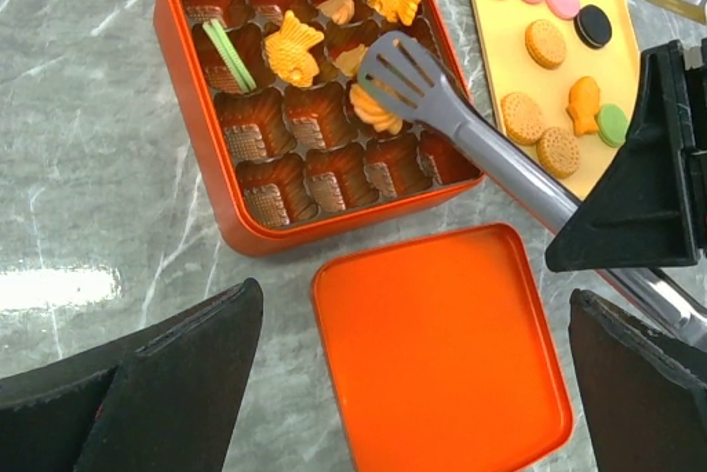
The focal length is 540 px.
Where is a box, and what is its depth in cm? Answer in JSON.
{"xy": [189, 106], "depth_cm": 32.6}
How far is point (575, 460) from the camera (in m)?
0.442
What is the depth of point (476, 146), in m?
0.315
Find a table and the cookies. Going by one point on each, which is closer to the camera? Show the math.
Table: pixel (79, 148), depth: about 31.1 cm
Cookies: pixel (545, 42), depth: about 52.3 cm
Compare the depths: 31.1 < 52.3
Closer: table
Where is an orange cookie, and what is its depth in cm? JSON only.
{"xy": [371, 109], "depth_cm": 36.3}
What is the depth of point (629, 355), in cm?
10.4
